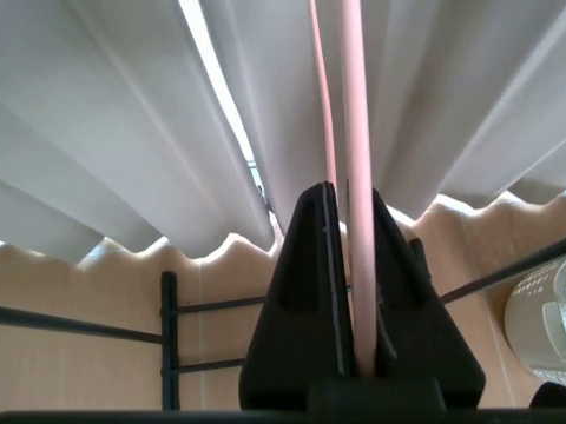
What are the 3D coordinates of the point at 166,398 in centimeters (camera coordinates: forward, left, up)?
(103.5, 30.4, -49.3)

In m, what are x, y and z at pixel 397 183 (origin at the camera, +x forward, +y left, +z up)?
(0.989, -0.301, 0.076)

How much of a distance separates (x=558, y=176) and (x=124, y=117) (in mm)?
1060

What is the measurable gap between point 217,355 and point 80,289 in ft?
1.545

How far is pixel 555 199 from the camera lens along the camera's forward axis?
116.6 centimetres

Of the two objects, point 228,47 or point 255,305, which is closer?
point 228,47

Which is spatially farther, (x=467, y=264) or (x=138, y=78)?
(x=467, y=264)

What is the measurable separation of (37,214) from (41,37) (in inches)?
24.39

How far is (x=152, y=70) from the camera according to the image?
0.504 m

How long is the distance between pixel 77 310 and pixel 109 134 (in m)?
0.787

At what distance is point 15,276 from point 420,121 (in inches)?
49.67

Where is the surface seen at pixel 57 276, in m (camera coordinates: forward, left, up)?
(1.226, 0.690, -0.197)

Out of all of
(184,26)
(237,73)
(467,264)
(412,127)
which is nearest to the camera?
(184,26)

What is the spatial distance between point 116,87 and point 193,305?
75.5 centimetres

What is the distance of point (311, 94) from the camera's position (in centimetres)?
60.9

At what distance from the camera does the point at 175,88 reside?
533 mm

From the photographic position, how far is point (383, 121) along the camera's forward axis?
69.8 cm

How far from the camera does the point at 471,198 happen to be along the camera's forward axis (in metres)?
1.121

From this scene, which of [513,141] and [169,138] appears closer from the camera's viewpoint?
[169,138]

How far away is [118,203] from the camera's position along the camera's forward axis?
2.871 feet

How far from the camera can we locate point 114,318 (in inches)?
45.52

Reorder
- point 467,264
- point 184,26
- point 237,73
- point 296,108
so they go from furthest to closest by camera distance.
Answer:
point 467,264, point 296,108, point 237,73, point 184,26

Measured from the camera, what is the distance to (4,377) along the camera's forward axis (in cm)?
112.0
